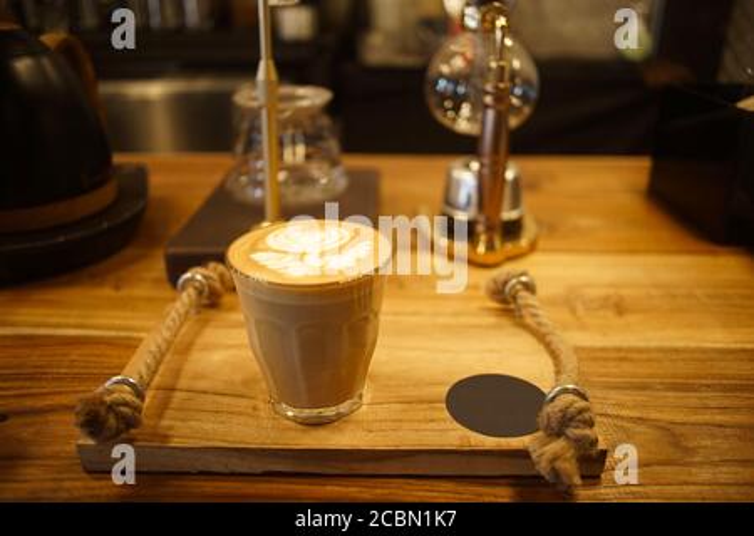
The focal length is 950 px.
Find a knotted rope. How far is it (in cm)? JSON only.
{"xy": [565, 396], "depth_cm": 46.0}
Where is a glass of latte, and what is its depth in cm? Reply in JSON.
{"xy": [312, 312], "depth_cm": 45.5}
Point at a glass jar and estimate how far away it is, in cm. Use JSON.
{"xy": [295, 148], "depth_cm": 77.0}
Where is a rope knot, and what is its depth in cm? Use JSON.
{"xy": [563, 439], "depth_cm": 44.7}
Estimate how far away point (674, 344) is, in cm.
55.8
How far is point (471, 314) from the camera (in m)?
0.59
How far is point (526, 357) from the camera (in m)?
0.54
